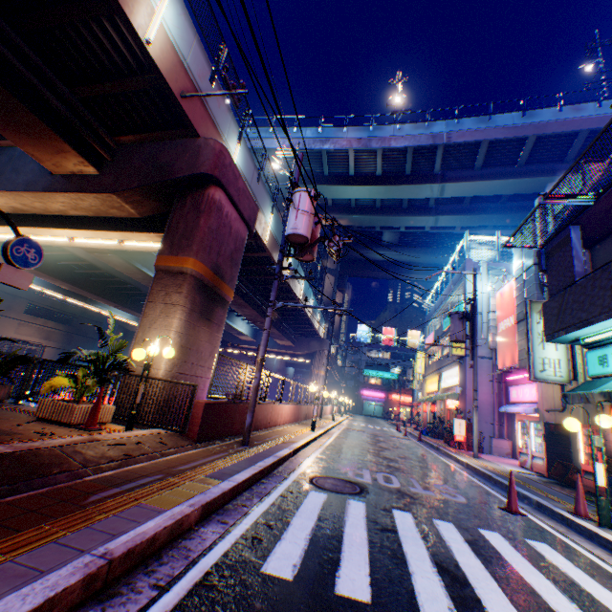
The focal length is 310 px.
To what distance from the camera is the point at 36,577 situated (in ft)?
7.18

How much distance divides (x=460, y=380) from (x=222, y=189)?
749 inches

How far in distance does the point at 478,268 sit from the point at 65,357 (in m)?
24.0

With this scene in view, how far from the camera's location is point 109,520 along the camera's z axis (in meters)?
3.15

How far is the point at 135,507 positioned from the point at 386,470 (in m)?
7.62

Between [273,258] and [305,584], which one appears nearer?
[305,584]

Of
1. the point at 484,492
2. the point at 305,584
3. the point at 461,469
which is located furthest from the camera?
the point at 461,469

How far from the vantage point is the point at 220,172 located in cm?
1028

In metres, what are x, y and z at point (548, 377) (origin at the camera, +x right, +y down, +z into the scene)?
(9.58, 2.82, 12.09)

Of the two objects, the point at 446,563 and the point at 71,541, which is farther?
the point at 446,563

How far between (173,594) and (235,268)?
1053 cm

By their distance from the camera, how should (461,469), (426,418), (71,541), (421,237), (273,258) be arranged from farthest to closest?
(421,237) → (426,418) → (273,258) → (461,469) → (71,541)

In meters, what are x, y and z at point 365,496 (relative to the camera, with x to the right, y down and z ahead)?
(1.21, 3.86, 6.20)

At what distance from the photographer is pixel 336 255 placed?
389 inches

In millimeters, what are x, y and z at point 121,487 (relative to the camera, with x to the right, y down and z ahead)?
(-2458, 2420, 4086)

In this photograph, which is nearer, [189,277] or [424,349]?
[189,277]

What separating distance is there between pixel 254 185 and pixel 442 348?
76.8ft

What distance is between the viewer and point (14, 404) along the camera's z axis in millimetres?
7871

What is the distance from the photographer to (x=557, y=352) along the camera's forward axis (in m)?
12.3

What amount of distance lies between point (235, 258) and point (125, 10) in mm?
7191

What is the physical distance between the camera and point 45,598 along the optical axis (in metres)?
2.01

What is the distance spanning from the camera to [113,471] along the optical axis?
4.62m

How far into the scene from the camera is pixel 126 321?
4631cm
